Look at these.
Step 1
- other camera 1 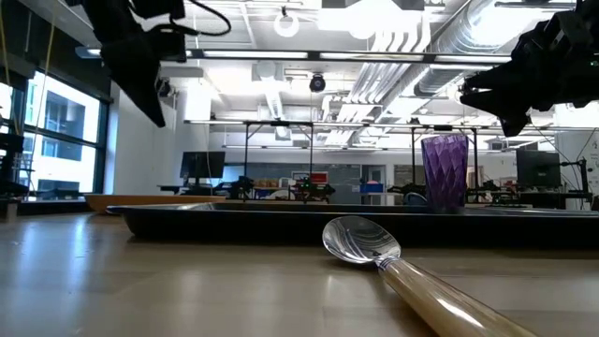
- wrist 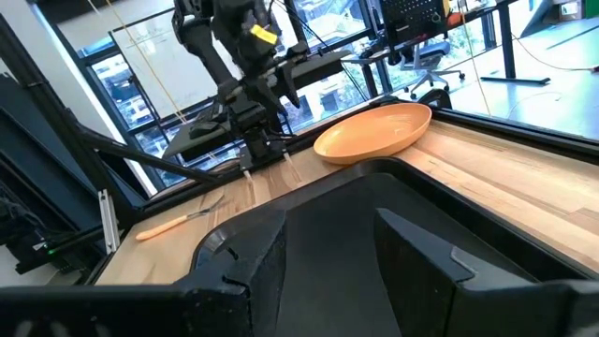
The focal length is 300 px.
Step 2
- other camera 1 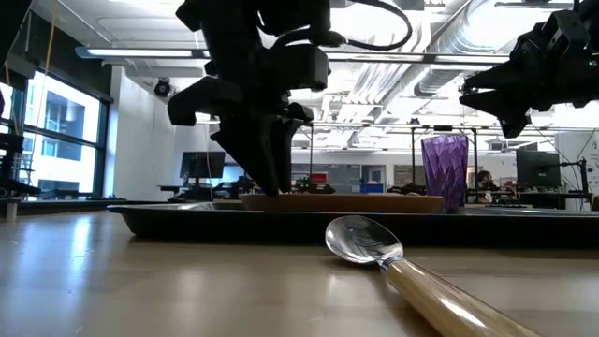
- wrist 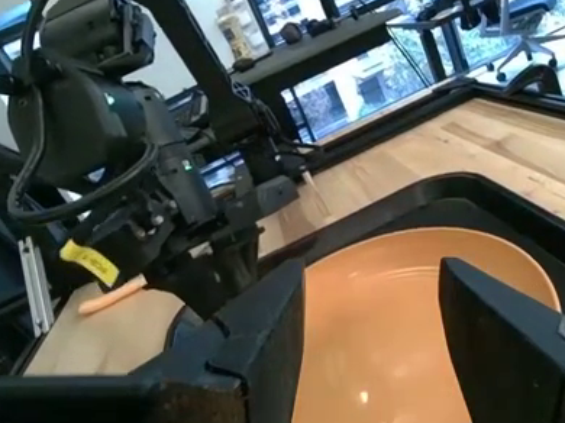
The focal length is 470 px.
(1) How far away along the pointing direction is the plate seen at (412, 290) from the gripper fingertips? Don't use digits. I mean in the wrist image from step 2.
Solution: Ten inches.
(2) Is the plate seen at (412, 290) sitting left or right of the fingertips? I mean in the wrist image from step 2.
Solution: Right.
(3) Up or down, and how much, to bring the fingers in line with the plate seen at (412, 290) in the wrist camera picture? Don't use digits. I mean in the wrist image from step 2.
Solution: Down six inches.
